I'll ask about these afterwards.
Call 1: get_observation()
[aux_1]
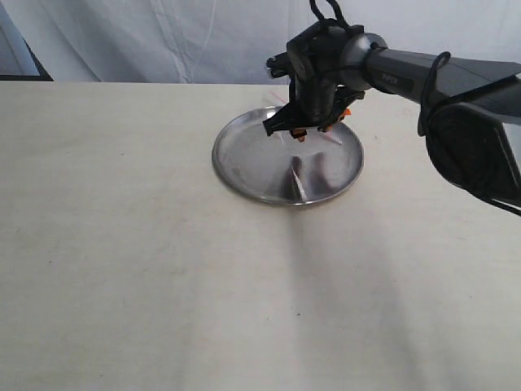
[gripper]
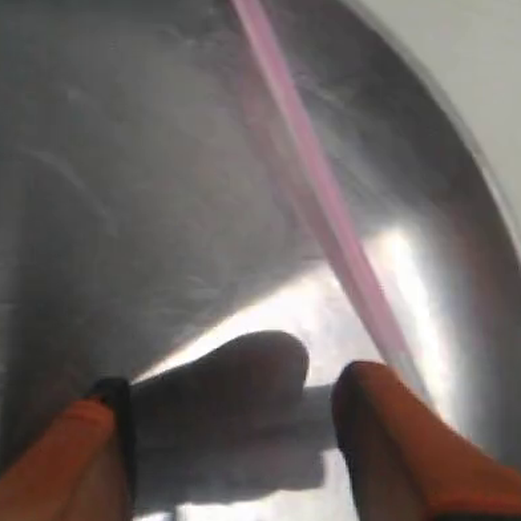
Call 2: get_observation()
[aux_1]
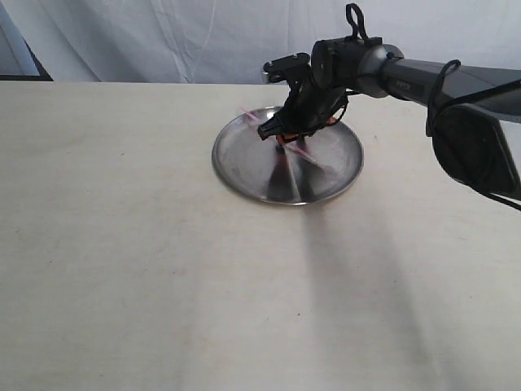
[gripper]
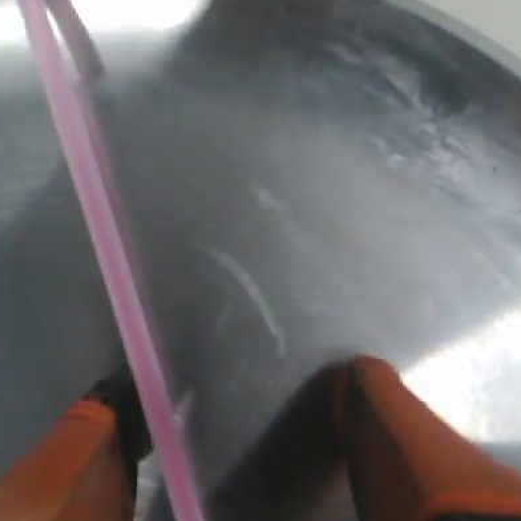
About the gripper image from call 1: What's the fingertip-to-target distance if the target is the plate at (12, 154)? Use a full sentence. From the end effector fingertips to the plate at (12, 154) it is 75 mm.
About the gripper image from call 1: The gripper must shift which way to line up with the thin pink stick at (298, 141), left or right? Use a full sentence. With respect to the fingers, the thin pink stick at (298, 141) is located on the right.
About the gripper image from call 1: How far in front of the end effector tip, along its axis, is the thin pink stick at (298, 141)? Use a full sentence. Along where the gripper points, the separation between its tips and the thin pink stick at (298, 141) is 57 mm.
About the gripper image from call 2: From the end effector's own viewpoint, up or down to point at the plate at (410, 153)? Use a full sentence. Going by the hand-eye camera, the hand must shift toward the plate at (410, 153) up.
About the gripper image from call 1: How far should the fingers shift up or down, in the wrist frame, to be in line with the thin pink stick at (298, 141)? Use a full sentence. In the gripper frame, the thin pink stick at (298, 141)'s up/down displacement from the approach line is 40 mm up.
